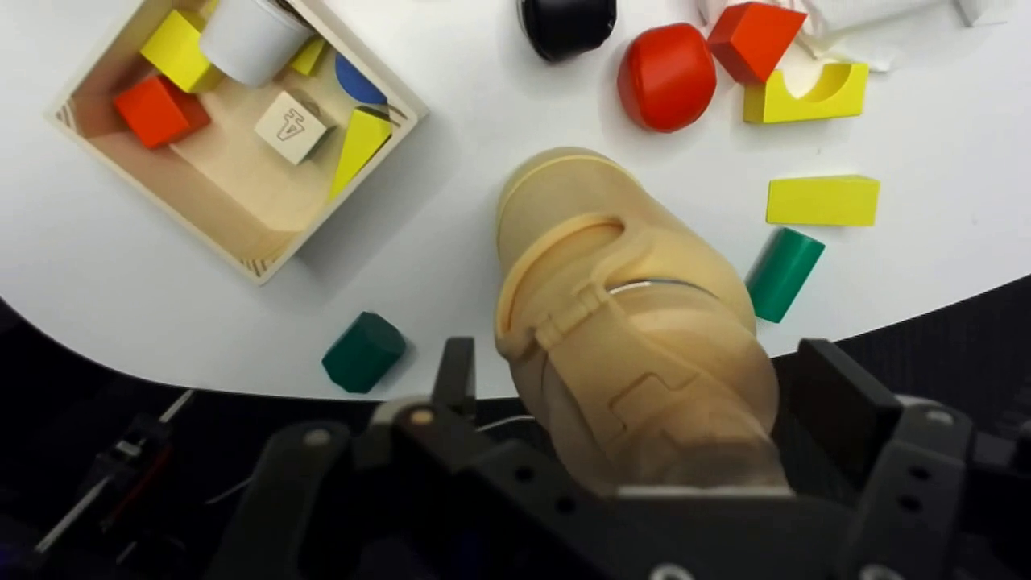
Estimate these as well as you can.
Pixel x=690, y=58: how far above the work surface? It's 44 mm up.
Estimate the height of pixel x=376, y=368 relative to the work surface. It's 36 mm up.
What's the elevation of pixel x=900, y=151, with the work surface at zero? Its height is 0 mm.
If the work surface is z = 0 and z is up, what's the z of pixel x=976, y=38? Its height is 0 mm.
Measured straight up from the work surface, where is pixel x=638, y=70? It's 40 mm up.
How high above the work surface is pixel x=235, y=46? Its height is 51 mm.
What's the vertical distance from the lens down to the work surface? The camera is at 383 mm.
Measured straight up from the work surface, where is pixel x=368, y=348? Its height is 36 mm.
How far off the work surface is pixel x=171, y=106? Its height is 32 mm.
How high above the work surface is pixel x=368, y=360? Its height is 37 mm.
